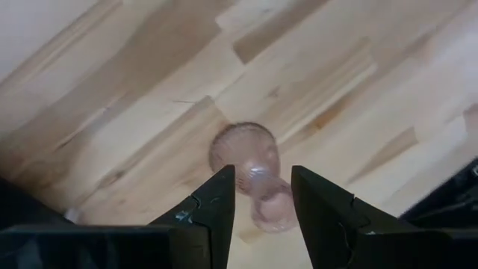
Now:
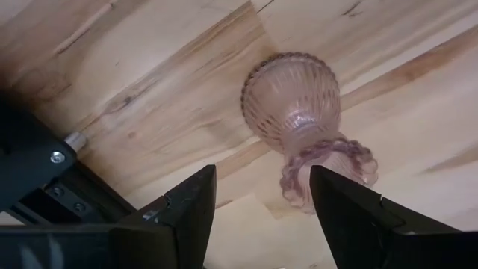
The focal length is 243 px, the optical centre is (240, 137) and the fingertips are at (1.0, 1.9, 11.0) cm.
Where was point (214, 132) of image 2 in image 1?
[191, 187]
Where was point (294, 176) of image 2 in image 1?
[259, 211]
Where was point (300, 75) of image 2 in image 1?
[249, 138]
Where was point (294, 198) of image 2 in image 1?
[262, 225]
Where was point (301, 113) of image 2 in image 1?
[255, 166]
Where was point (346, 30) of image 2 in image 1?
[272, 104]
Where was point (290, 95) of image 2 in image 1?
[245, 153]
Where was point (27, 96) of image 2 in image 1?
[28, 185]
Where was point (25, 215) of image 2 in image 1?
out of view
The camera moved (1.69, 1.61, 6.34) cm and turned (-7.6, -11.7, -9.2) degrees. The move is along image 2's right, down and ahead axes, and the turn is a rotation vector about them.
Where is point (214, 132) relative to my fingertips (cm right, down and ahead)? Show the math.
In image 1: (191, 187)
Lens distortion: small
Corrected for the turn = (191, 187) rotated by (7.6, 11.7, 9.2) degrees = (237, 149)
Disparity in x = 237 - 214 = 23 px
Pixels from centre = 237 - 240 = -3 px
Depth = (focal length · move right - pixels from centre · move ahead) / disparity = (243 · 1.69 - (-3) · 6.34) / 23 = (410.67 - (-19.02)) / 23 = 429.69 / 23 = 18.7 cm
Right of the camera = (x - centre x) · depth / focal length = (214 - 240) · 18.7 / 243 = -2.0 cm
Down from the camera = (y - centre y) · depth / focal length = (132 - 137) · 18.7 / 243 = -0.4 cm
Offset = (right, down, depth) - fingertips = (-2.0, -0.4, 18.7) - (1.0, 1.9, 11.0) = (-3.0, -2.3, 7.7) cm
Between the fingers? no
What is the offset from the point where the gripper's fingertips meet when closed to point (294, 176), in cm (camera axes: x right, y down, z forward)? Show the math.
In image 1: (259, 211)
Lens distortion: small
Corrected for the turn = (259, 211) rotated by (7.6, 11.7, 9.2) degrees = (299, 185)
Disparity in y = 185 - 176 = 9 px, too small to triangulate
Depth by eye ≈ 11.0 cm
Right of the camera = (x - centre x) · depth / focal length = (294 - 240) · 11.0 / 243 = 2.4 cm
Down from the camera = (y - centre y) · depth / focal length = (176 - 137) · 11.0 / 243 = 1.8 cm
Offset = (right, down, depth) - fingertips = (2.4, 1.8, 11.0) - (1.0, 1.9, 11.0) = (1.4, -0.1, 0.0) cm
Between the fingers? yes
